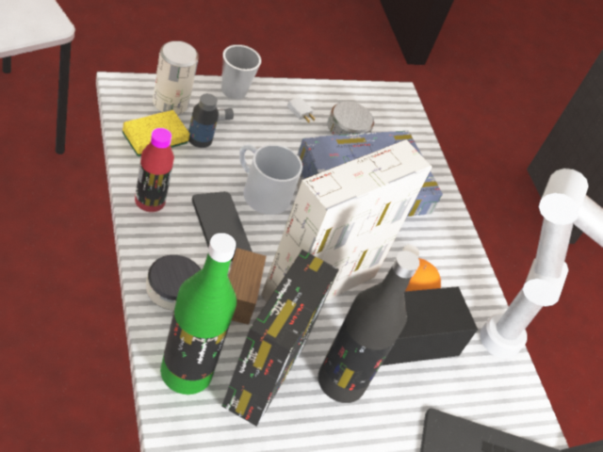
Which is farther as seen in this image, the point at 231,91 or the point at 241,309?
the point at 231,91

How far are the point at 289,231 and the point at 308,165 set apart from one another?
31.6 cm

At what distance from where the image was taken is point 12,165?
2.60 m

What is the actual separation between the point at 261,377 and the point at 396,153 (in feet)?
1.22

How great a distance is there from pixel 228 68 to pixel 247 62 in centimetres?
6.4

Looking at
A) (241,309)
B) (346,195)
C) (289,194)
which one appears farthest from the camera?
(289,194)

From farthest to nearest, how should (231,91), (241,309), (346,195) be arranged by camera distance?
(231,91) → (241,309) → (346,195)

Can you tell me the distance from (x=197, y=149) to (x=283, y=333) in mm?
552

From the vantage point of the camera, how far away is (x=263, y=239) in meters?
1.47

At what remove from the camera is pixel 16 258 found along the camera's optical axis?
2404 millimetres

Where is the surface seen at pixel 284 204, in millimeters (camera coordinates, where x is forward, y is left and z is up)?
(1502, 29, 36)

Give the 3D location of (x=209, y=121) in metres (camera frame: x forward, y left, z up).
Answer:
(1.522, 0.157, 0.180)

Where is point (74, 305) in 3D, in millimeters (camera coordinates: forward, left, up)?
(2355, 600, -211)

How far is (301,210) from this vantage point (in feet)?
4.01

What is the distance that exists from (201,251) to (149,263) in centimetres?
8.7

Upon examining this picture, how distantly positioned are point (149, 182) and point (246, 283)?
0.23 m

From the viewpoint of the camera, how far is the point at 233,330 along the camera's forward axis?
1343 mm

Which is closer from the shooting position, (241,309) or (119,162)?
(241,309)

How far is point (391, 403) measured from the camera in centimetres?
132.9

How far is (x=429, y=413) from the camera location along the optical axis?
1.32 meters

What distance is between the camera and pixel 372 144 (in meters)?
1.60

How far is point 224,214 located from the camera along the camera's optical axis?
4.838 feet

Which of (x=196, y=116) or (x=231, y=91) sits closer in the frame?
(x=196, y=116)
